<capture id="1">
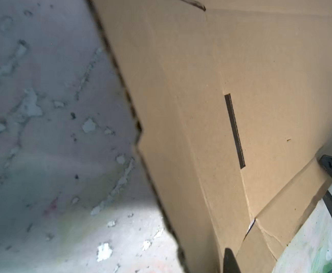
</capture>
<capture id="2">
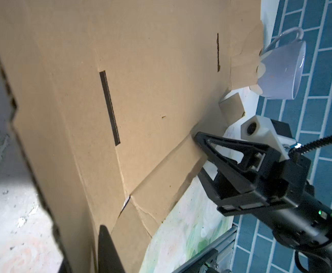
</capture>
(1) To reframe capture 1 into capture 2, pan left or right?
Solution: Right
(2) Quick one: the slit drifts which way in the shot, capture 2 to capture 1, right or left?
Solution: Right
